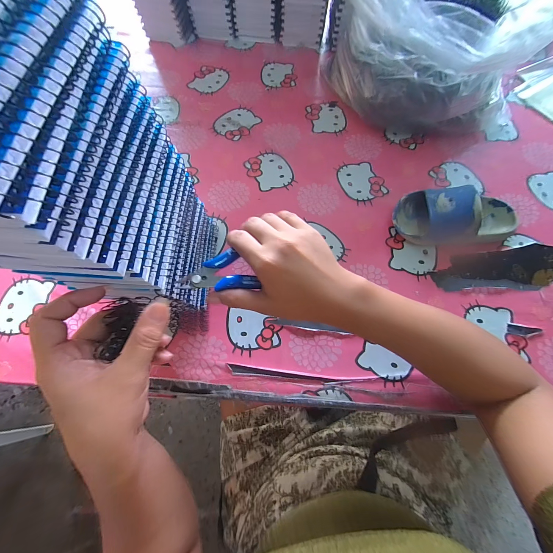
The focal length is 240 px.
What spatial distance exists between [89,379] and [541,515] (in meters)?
0.316

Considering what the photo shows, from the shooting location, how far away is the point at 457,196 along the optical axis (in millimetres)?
329

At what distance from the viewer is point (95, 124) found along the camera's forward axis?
0.421ft

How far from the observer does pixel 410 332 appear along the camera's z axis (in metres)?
0.217

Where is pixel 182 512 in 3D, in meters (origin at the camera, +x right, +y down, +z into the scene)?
(-0.096, 0.242, 0.244)

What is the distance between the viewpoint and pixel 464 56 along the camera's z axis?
309 millimetres

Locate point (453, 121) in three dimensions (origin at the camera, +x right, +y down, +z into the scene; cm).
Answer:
(30.1, -26.3, 40.7)

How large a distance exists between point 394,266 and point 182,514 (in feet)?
1.274

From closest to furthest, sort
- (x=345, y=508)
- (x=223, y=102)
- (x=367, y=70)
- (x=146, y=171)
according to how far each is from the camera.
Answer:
(x=146, y=171) → (x=345, y=508) → (x=367, y=70) → (x=223, y=102)

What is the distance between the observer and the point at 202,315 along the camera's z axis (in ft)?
1.028

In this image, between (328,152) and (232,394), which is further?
(328,152)

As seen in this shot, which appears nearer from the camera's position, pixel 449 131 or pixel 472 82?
pixel 472 82

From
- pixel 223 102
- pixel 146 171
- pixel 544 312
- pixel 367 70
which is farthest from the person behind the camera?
pixel 223 102

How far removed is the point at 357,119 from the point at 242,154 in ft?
0.769

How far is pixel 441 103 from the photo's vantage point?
1.203ft

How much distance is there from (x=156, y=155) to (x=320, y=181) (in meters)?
0.282

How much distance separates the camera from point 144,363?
174mm

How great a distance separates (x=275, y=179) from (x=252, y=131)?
119 mm

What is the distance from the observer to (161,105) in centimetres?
47.1

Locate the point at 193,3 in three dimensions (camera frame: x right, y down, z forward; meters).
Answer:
(-0.170, -0.563, 0.493)

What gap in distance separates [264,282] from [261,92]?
0.471 meters

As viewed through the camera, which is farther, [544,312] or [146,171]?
[544,312]

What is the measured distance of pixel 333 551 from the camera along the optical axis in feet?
0.652
